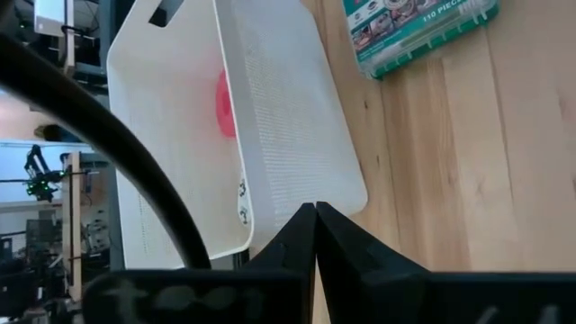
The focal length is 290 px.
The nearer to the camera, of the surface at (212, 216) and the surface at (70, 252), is the surface at (212, 216).
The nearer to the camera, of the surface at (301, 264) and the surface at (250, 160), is the surface at (301, 264).
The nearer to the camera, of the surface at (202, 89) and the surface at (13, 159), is the surface at (202, 89).
